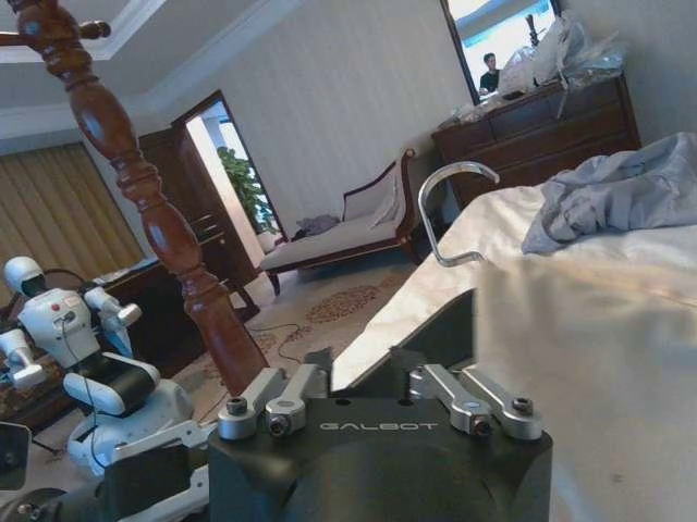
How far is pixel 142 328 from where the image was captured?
3.247 metres

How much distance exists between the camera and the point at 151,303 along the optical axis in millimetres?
3322

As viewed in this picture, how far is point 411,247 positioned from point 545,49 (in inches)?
60.32

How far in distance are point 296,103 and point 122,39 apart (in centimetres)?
150.5

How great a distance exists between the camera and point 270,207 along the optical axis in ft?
15.389

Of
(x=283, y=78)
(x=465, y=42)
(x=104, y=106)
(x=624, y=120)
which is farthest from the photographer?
(x=283, y=78)

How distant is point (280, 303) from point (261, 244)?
1.962 metres

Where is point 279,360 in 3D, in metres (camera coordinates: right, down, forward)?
(-0.391, 0.593, 2.607)

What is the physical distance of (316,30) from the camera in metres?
3.632

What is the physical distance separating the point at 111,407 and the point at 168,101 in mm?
3927

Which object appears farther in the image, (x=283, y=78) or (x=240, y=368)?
(x=283, y=78)

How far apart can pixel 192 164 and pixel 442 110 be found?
2.900m

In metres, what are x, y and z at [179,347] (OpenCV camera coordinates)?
(-1.322, 0.676, 3.421)

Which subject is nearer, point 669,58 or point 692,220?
point 692,220

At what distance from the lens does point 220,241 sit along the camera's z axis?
3.727 meters

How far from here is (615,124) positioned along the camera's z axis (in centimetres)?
246.3

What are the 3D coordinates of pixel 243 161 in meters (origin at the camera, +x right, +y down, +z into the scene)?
(-1.199, -1.229, 5.112)

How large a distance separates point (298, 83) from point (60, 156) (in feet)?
8.549

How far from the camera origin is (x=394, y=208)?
3201mm

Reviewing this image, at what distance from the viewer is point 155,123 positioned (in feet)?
15.784

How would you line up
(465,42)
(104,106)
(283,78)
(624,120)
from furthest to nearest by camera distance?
1. (283,78)
2. (465,42)
3. (624,120)
4. (104,106)

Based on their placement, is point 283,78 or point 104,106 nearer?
point 104,106

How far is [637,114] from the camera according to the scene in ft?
9.149
